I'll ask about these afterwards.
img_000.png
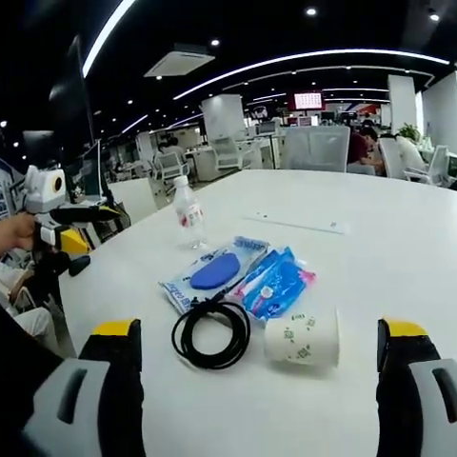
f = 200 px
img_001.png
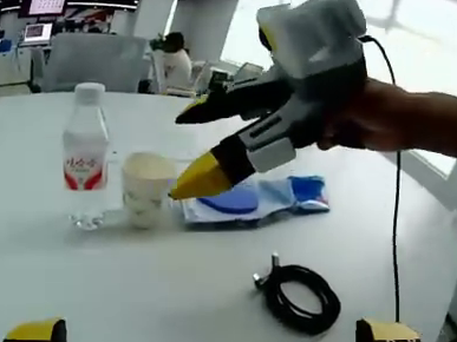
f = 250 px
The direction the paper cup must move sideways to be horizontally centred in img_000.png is left.
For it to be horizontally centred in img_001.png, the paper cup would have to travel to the right.
